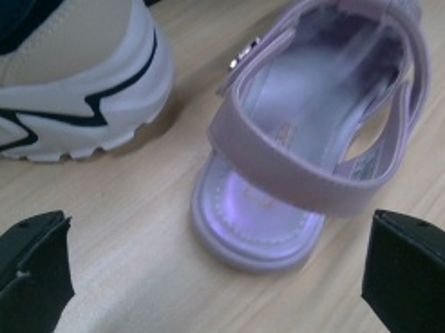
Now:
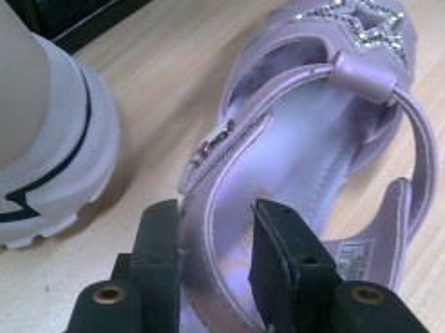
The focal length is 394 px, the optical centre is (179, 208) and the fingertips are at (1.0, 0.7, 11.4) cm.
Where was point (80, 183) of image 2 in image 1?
[143, 101]
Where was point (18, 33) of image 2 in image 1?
out of view
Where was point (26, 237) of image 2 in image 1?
[88, 148]
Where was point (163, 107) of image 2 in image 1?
[204, 64]
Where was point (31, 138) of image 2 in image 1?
[114, 47]
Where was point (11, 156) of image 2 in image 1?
[98, 59]
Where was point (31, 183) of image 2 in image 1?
[107, 90]
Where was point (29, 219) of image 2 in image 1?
[97, 128]
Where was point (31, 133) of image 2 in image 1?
[115, 43]
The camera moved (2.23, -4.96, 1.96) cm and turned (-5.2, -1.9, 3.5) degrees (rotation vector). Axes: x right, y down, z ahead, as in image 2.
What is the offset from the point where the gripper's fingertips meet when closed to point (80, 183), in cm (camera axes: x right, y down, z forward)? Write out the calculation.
In image 1: (143, 101)
Lens distortion: small
With the camera's turn undone = (143, 101) rotated by (5.2, 1.9, -3.5) degrees = (148, 64)
Disparity in y = 64 − 183 = -119 px
Pixels from centre = 64 − 208 = -144 px
Depth = (focal length × move down − pixels from centre × move ahead) ÷ disparity = (394 × (-4.96) − (-144) × 1.96) ÷ (-119) = (-1954.24 − (-282.24)) ÷ (-119) = -1672 ÷ (-119) = 14.1 cm
Right of the camera = (x − centre x) × depth ÷ focal length = (80 − 179) × 14.1 ÷ 394 = -3.5 cm
Down from the camera = (y − centre y) × depth ÷ focal length = (183 − 208) × 14.1 ÷ 394 = -0.9 cm
From the fingertips = (right, down, depth) − fingertips = (-3.5, -0.9, 14.1) − (1.0, 0.7, 11.4) = (-4.5, -1.6, 2.7) cm
Is that point where the fingertips would close? no
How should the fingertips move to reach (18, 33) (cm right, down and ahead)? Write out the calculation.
In image 1: out of view, so can't triangulate
Depth by eye ≈ 11.1 cm
Right of the camera = (x − centre x) × depth ÷ focal length = (18 − 179) × 11.1 ÷ 394 = -4.5 cm
Down from the camera = (y − centre y) × depth ÷ focal length = (33 − 208) × 11.1 ÷ 394 = -4.9 cm
From the fingertips = (right, down, depth) − fingertips = (-4.5, -4.9, 11.1) − (1.0, 0.7, 11.4) = (-5.5, -5.6, -0.3) cm
Is that point where the fingertips would close? no
